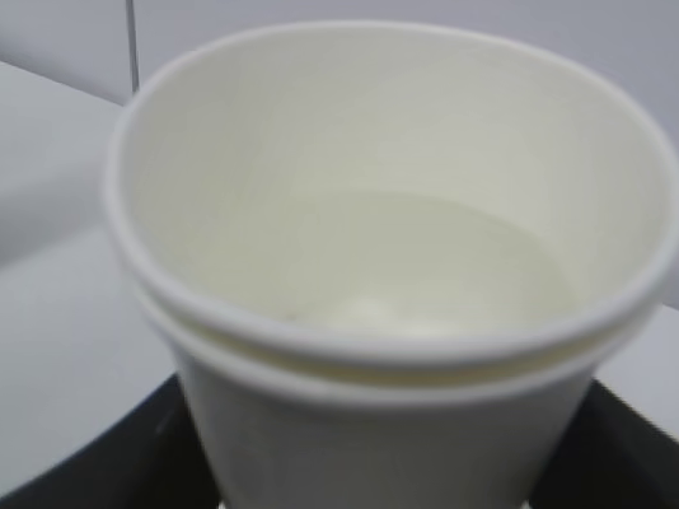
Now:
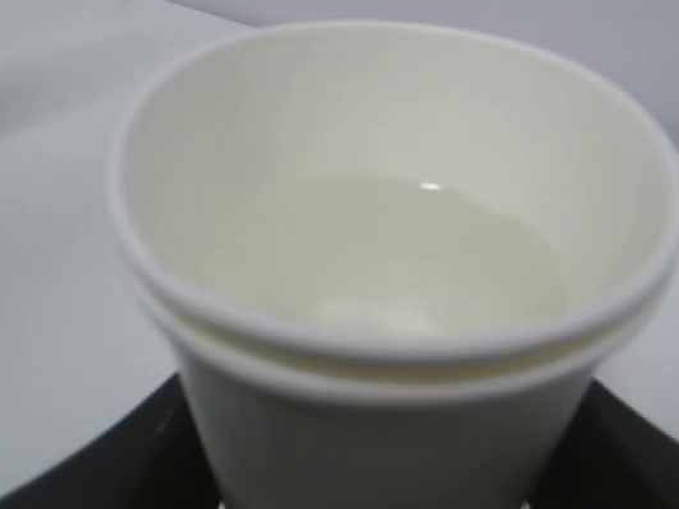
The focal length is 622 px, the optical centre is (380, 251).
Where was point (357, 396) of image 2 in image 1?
moved
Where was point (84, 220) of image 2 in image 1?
[96, 368]
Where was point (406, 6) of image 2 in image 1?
hidden
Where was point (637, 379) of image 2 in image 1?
out of view
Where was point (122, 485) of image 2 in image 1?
on the gripper
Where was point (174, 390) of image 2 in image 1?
on the gripper
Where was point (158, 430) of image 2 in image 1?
on the gripper
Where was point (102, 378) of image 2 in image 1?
out of view
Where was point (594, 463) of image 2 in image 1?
on the gripper
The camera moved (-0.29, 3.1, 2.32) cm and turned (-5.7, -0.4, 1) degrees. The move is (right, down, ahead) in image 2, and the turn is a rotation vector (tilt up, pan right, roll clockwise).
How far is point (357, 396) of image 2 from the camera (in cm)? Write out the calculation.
Same point in image 1: it moved, so can't triangulate
Depth ≈ 6.1 cm
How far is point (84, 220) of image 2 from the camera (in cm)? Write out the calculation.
Same point in image 1: (96, 368)
Lens distortion: small
With the camera's turn undone = (96, 368) rotated by (5.7, 0.4, -1) degrees = (107, 309)
Disparity in y = 309 - 220 = 89 px
Pixels from centre = 309 - 251 = 58 px
Depth = (focal length · move down - pixels from centre · move ahead) / disparity = (622 · 3.1 - 58 · 2.32) / 89 = (1928.2 - 134.56) / 89 = 1793.64 / 89 = 20.2 cm
